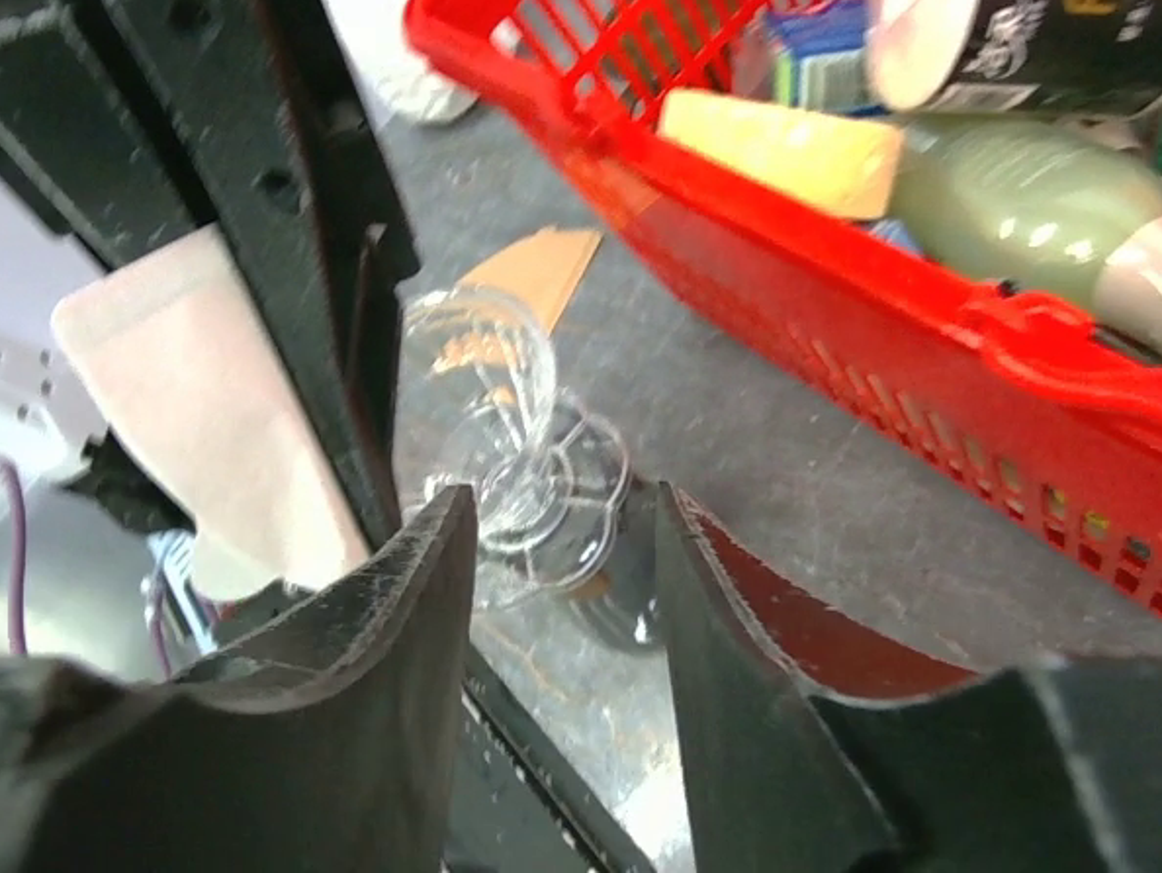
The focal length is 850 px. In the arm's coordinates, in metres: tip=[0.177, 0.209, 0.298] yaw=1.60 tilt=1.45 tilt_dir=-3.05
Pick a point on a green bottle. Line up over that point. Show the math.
Green bottle: at (1026, 206)
Where the gripper would land: (858, 749)
Error right in the picture: about 0.118 m
Error up in the picture: about 0.184 m
Picture right, in the arm's axes = (cos(yaw), sin(yaw)) = (cos(1.60), sin(1.60)) = (-0.029, 1.000)
Picture up, in the arm's axes = (-sin(yaw), cos(yaw)) = (-1.000, -0.029)
Move = error right * picture right + error up * picture up = 0.118 * (-0.029, 1.000) + 0.184 * (-1.000, -0.029) = (-0.187, 0.113) m
New position = tip + move = (0.177, 0.209) + (-0.187, 0.113) = (-0.010, 0.322) m
Distance to move = sqrt((-0.187)^2 + 0.113^2) = 0.218 m
Lined up before the move (within 0.02 m)? 0.218 >= 0.02, so no
